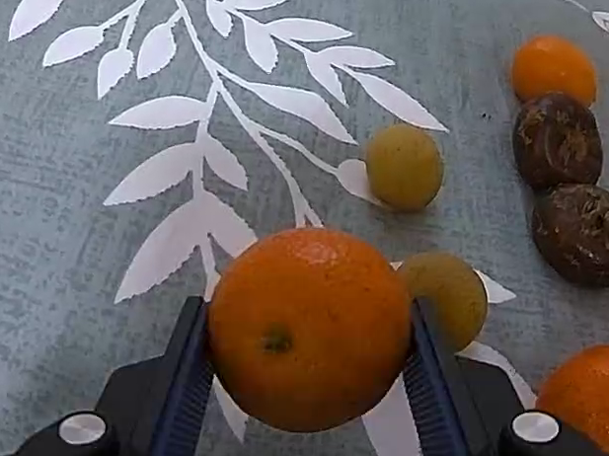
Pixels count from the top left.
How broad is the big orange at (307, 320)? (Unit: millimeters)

Approx. 37 millimeters

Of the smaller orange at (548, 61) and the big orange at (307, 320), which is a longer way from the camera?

The smaller orange

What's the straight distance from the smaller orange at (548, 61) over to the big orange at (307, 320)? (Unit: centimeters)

Approx. 20.0 centimeters

